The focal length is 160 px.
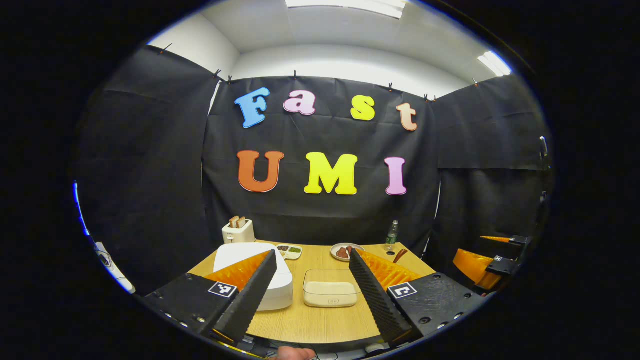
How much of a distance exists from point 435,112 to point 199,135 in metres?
1.690

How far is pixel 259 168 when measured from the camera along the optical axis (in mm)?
946

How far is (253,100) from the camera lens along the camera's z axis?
919 mm

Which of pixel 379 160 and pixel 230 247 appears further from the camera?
pixel 379 160

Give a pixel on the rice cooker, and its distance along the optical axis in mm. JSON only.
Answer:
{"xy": [272, 290], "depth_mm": 281}

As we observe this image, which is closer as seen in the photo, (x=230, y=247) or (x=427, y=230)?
(x=230, y=247)

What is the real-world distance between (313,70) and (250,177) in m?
1.033

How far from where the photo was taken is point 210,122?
0.851 meters

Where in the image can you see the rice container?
(330,294)

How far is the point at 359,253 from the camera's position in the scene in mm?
131

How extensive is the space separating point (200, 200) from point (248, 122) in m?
0.676

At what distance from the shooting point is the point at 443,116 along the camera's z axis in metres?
0.821

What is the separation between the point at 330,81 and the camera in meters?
0.938

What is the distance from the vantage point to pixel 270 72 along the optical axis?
3.020ft

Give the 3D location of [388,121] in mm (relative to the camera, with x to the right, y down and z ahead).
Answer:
(476, -478, 955)

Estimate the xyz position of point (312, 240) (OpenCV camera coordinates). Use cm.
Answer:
(-4.9, 43.1, 98.1)

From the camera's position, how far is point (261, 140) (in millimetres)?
940

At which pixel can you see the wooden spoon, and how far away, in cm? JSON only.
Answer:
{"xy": [400, 255], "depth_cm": 47.9}

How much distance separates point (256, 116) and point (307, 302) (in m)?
1.153

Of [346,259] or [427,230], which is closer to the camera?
[346,259]
